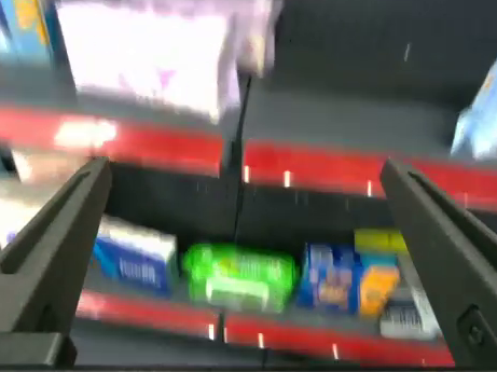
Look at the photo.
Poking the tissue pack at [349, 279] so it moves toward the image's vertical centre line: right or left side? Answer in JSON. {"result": "right"}
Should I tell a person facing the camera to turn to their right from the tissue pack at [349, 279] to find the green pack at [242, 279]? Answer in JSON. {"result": "yes"}
